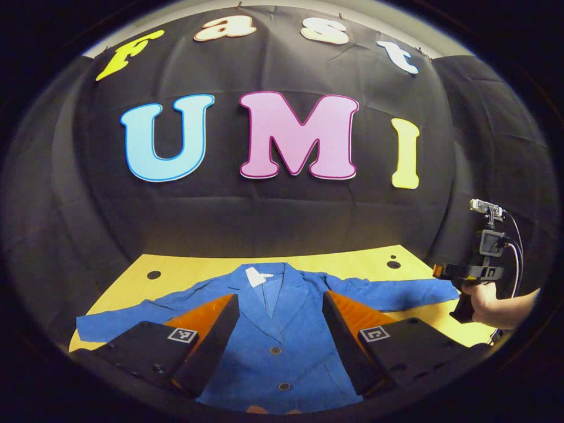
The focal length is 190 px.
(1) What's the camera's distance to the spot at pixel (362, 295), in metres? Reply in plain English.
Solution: The estimated depth of the spot at pixel (362, 295) from the camera is 0.449 m.
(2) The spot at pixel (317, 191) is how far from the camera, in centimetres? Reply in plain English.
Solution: The estimated depth of the spot at pixel (317, 191) from the camera is 58.6 cm.
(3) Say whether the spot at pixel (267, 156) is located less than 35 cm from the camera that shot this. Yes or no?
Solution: No.
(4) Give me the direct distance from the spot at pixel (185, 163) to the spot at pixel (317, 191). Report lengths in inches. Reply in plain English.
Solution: The spot at pixel (317, 191) lies at a distance from the spot at pixel (185, 163) of about 16.9 in.
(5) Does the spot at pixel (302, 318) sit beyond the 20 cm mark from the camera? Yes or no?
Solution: Yes.
